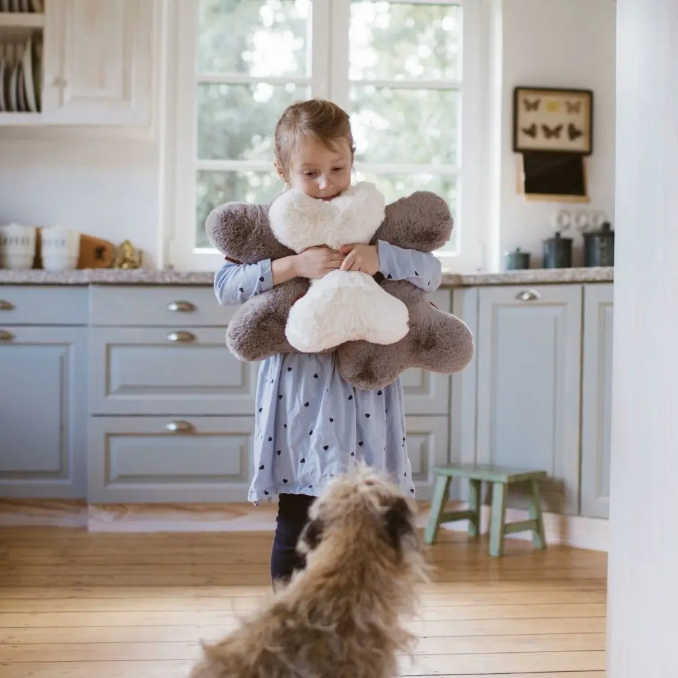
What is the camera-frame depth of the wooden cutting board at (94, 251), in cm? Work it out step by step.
Edges: (78, 251), (116, 251)
Actual size across the view ≈ 14.3 cm
Size in pixels = 116 - 78 = 38 px
Focal length ≈ 890 px
Distance = focal length * actual size / size in pixels = 890 * 14.3 / 38 = 334.9 cm
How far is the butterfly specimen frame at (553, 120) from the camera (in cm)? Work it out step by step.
Edges: (513, 120), (592, 120)
Actual size across the view ≈ 31.3 cm
Size in pixels = 592 - 513 = 79 px
Distance = focal length * actual size / size in pixels = 890 * 31.3 / 79 = 352.6 cm
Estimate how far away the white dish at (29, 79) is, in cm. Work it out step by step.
Edges: (27, 40), (34, 112)
Actual size across the view ≈ 27.0 cm
Size in pixels = sqrt((34 - 27)^2 + (112 - 40)^2) = 72 px
Distance = focal length * actual size / size in pixels = 890 * 27.0 / 72 = 333.8 cm
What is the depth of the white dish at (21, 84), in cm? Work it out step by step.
Edges: (19, 63), (26, 111)
Actual size across the view ≈ 18.4 cm
Size in pixels = sqrt((26 - 19)^2 + (111 - 63)^2) = 49 px
Distance = focal length * actual size / size in pixels = 890 * 18.4 / 49 = 334.2 cm
